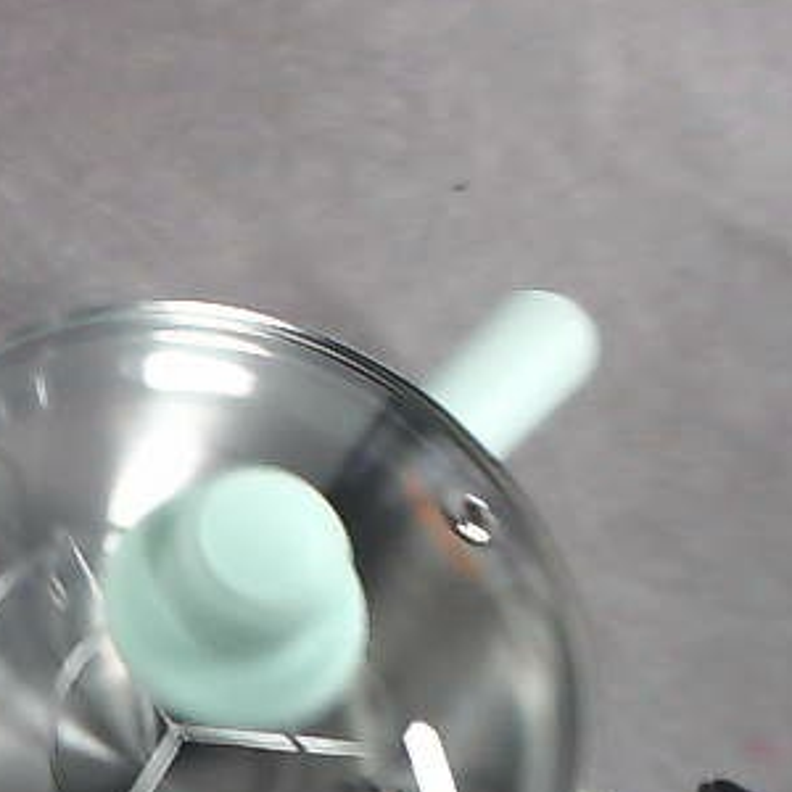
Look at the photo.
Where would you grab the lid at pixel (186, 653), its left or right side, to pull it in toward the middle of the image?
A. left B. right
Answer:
B.
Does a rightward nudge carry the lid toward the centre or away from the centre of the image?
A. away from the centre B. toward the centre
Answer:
B.
